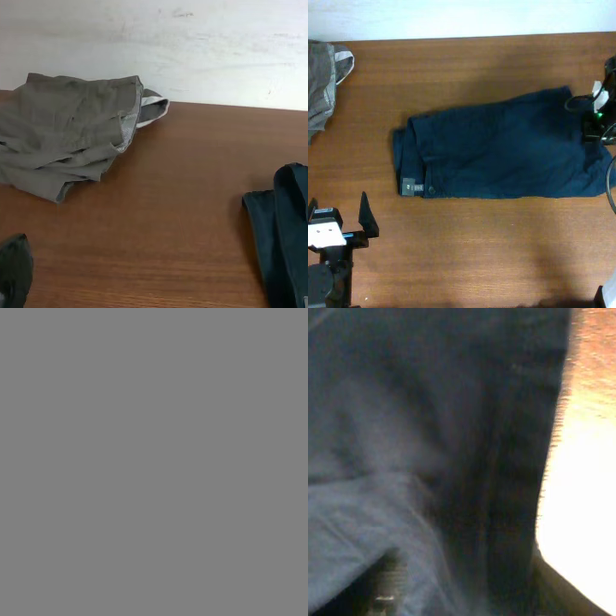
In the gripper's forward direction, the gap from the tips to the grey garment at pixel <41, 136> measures 30.3 cm.
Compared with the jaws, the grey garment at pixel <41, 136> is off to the left.
